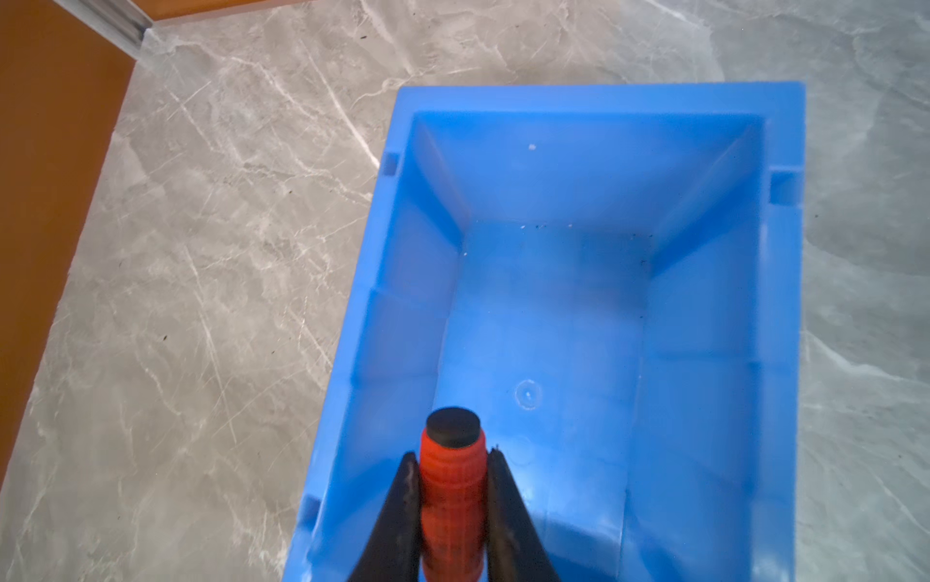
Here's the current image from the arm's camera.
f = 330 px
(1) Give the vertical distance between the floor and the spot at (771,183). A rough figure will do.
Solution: ~4 in
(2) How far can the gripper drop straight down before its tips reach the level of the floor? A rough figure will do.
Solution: ~5 in
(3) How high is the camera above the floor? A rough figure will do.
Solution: ~9 in
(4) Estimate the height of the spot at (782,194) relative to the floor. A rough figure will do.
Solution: ~4 in
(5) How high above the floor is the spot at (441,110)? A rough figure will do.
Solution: ~4 in
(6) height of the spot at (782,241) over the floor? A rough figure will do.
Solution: ~4 in
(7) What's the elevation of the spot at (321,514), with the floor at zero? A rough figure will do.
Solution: ~4 in
